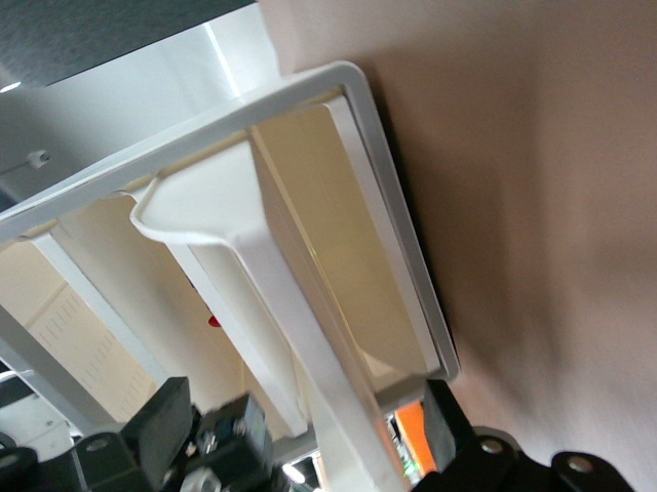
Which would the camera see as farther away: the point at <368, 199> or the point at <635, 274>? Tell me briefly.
The point at <368, 199> is deeper.
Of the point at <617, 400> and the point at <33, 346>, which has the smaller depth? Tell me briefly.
The closer one is the point at <617, 400>.
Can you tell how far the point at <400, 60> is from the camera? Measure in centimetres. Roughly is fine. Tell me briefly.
It's 20cm away.
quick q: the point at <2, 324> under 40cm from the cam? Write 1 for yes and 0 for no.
1
